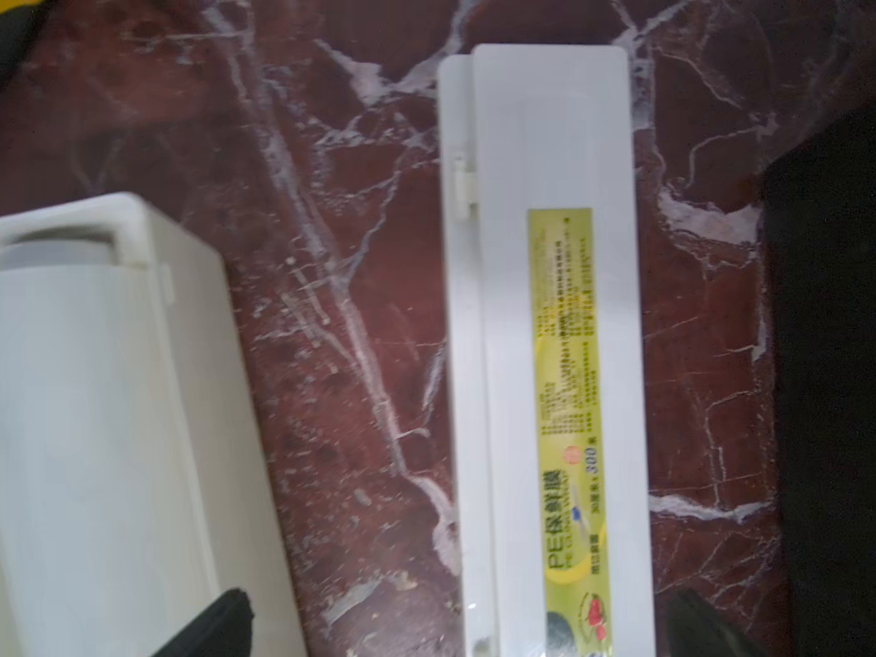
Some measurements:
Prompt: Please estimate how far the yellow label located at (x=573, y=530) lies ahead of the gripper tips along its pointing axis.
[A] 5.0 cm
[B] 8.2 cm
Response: [B] 8.2 cm

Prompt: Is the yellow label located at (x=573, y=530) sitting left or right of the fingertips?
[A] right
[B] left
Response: [A] right

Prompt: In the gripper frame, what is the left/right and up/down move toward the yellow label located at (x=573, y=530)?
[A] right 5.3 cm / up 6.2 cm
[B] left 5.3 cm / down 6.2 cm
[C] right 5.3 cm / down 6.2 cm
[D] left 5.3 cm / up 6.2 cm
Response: [C] right 5.3 cm / down 6.2 cm

